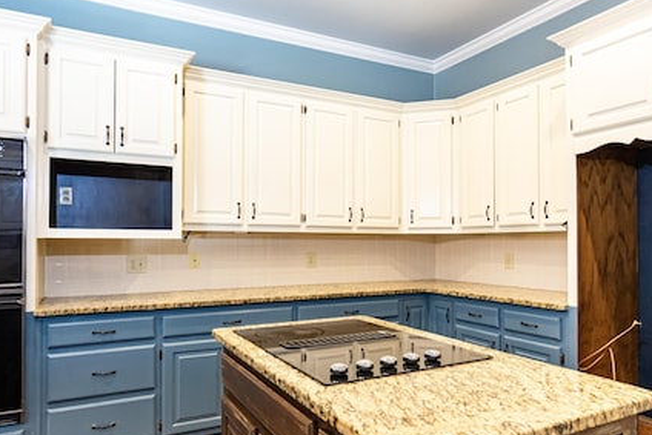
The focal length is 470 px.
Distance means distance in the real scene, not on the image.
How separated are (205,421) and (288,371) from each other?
184cm

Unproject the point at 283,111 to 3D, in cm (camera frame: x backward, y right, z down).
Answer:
(-338, -30, -75)

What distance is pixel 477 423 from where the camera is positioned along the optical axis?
3.06 ft

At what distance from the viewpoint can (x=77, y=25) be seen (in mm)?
3049

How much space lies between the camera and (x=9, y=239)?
7.68 ft

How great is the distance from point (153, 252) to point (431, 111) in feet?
7.75

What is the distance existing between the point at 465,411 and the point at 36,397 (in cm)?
234

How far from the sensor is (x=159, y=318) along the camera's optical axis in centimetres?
271

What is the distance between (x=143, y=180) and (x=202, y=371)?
1213 mm

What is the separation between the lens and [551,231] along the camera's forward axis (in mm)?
3015

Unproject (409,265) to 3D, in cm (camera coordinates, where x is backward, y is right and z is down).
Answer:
(-422, 75, 43)

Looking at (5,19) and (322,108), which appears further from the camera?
(322,108)

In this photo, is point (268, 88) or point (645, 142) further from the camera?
point (268, 88)

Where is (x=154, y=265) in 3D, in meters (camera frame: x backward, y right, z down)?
(-3.23, -1.18, 0.33)

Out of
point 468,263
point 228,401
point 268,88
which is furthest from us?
point 468,263

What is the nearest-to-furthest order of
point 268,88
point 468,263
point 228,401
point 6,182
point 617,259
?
1. point 228,401
2. point 6,182
3. point 617,259
4. point 268,88
5. point 468,263

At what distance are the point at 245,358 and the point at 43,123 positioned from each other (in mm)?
1948

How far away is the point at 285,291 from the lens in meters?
3.31

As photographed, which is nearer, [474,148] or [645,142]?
[645,142]

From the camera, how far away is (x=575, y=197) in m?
2.69

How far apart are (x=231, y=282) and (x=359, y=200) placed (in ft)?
3.75

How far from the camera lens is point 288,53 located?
3733 millimetres

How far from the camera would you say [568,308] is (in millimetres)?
2670
